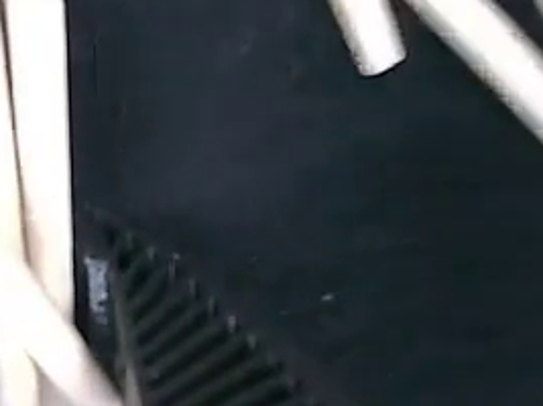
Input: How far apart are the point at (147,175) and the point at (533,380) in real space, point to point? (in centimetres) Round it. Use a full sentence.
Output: Measured point to point, the point at (147,175) and the point at (533,380) are 8 cm apart.
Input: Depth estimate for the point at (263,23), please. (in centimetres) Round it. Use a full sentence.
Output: The photo places the point at (263,23) at a depth of 13 cm.
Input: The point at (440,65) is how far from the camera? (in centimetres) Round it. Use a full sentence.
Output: The point at (440,65) appears at a camera distance of 14 cm.
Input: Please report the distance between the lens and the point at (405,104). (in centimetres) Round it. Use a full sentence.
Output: The range from the camera to the point at (405,104) is 14 cm.
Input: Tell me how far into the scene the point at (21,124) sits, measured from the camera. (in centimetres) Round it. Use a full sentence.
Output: From where the picture was taken, the point at (21,124) is about 11 cm away.
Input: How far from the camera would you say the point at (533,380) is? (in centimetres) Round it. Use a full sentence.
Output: The point at (533,380) sits 17 cm from the camera.
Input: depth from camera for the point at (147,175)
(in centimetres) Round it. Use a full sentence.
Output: The distance between the lens and the point at (147,175) is 13 cm.
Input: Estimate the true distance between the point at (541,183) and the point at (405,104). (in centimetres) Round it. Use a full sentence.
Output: The segment joining the point at (541,183) and the point at (405,104) has a length of 3 cm.
